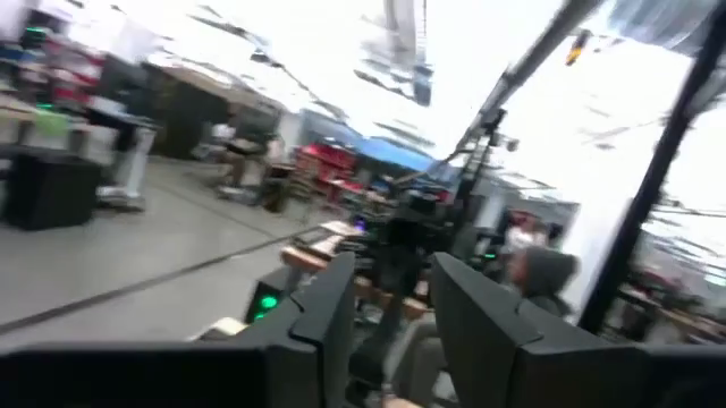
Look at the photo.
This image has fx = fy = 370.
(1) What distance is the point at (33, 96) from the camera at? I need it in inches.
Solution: Estimated at 126.1 in.
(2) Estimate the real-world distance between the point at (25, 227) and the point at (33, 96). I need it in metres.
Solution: Around 1.213 m.
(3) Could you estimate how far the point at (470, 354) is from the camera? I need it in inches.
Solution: Depth: 3.0 in.
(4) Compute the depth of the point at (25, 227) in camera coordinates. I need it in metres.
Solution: Looks like 2.843 m.
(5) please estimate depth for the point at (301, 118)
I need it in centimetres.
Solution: 598.4 cm, roughly.
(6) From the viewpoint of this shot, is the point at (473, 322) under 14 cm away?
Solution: Yes
